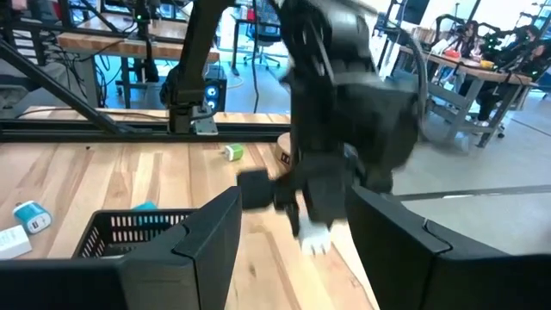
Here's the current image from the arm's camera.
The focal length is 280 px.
> To center the gripper on the block at pixel (314, 238), go left or right?
right
> Is the block at pixel (314, 238) still farther away than 10 centimetres along the line the tool tip is pointing? (Y/N)
Y
> In the end effector frame, what up/down move lines me up with the block at pixel (314, 238)? In centimeters, please. Roughly is fine.
down: 17 centimetres
